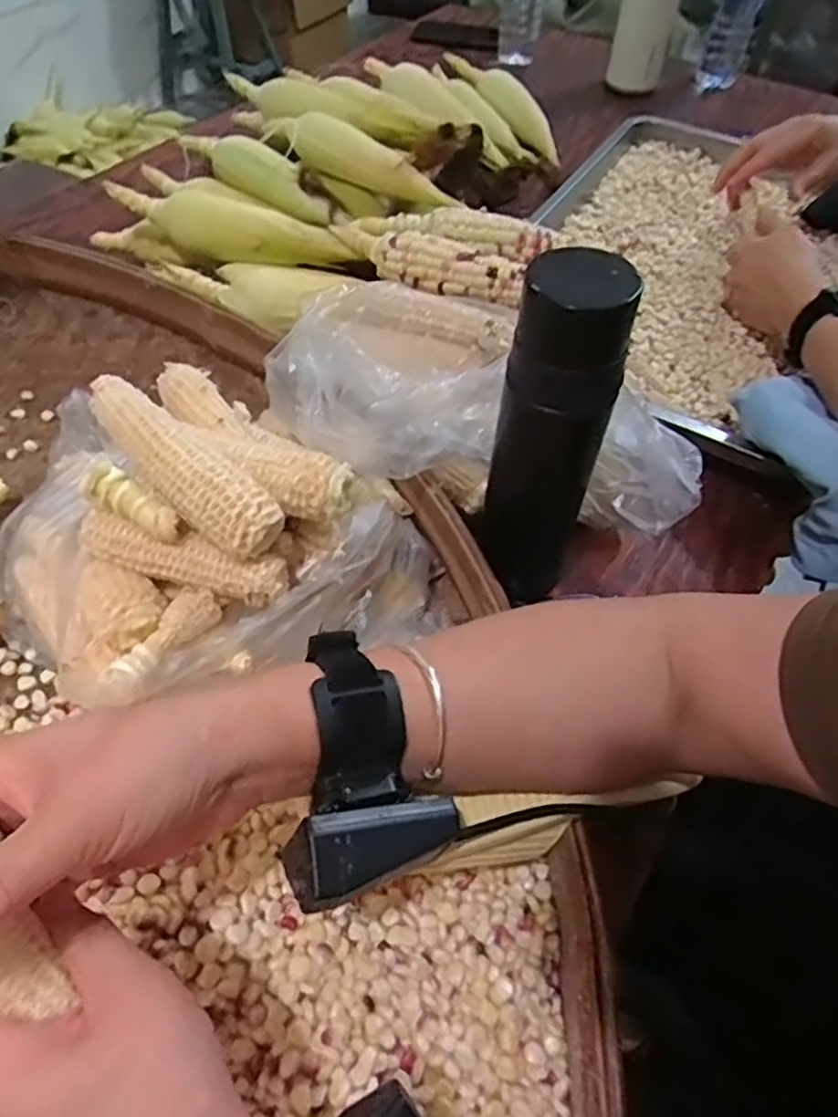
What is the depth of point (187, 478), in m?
0.37
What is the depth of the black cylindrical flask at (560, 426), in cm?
44.9
